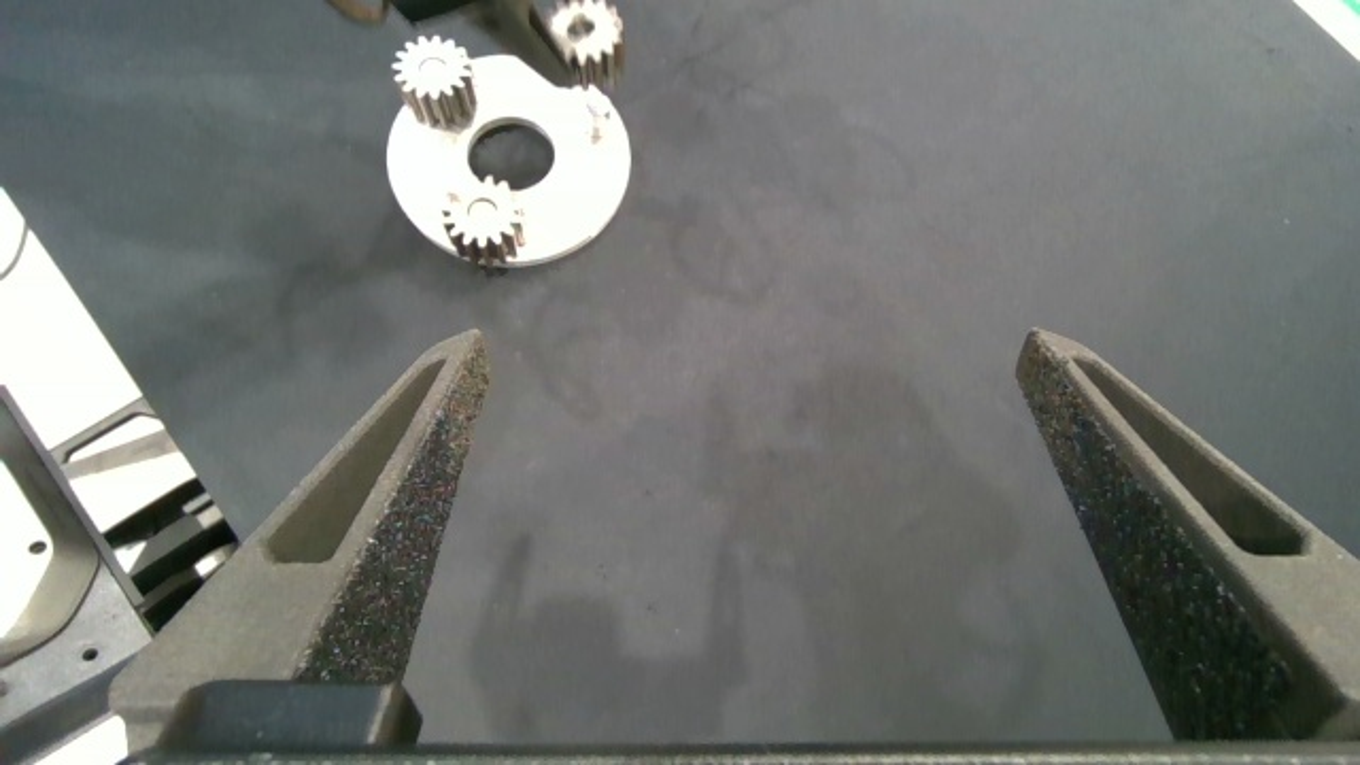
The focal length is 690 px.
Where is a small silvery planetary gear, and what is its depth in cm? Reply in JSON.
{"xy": [432, 64], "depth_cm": 37.0}
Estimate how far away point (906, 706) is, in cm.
35.2
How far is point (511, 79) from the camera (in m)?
0.412
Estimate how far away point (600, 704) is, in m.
0.335
